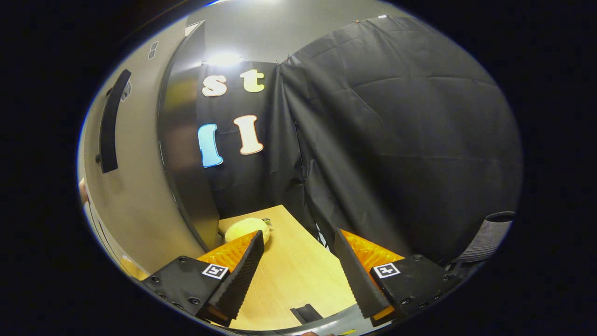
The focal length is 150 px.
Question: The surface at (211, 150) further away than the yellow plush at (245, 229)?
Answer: yes

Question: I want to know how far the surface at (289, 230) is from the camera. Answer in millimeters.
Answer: 589 mm

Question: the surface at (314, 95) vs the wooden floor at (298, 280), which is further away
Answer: the surface at (314, 95)

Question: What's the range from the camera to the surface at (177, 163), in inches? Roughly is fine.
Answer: 11 in

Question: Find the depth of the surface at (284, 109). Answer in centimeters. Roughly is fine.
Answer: 114 cm

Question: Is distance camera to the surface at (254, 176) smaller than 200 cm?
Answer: yes

